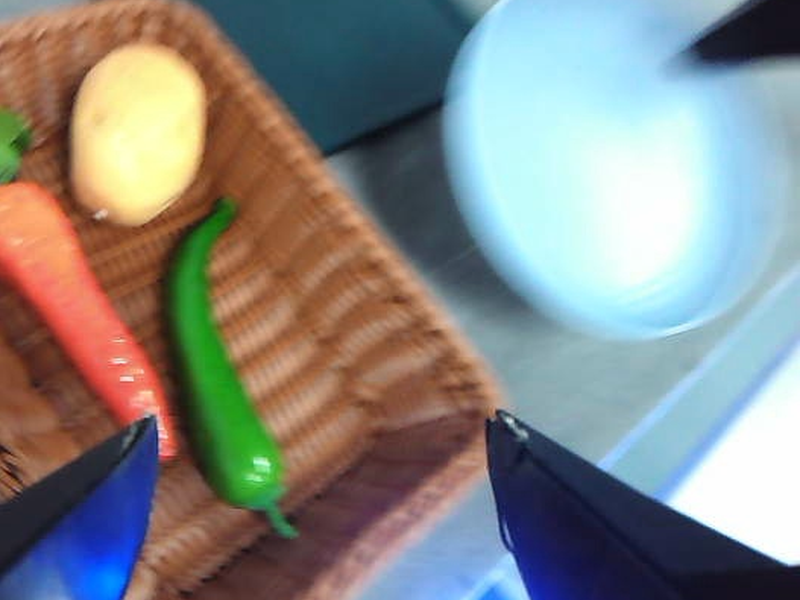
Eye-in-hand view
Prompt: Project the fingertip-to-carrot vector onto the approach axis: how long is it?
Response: Roughly 6.2 inches.

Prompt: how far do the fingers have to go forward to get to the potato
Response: The potato is 7.9 inches ahead.

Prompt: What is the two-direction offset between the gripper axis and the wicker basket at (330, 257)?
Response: To line the gripper up with the wicker basket at (330, 257) in its own frame, it should move 0.1 inches to the right and 1.2 inches down.

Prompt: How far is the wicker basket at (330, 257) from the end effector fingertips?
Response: 8.5 inches away.

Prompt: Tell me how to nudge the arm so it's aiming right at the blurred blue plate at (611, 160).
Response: Roughly 6.3 inches to the right and 0.3 inches up.

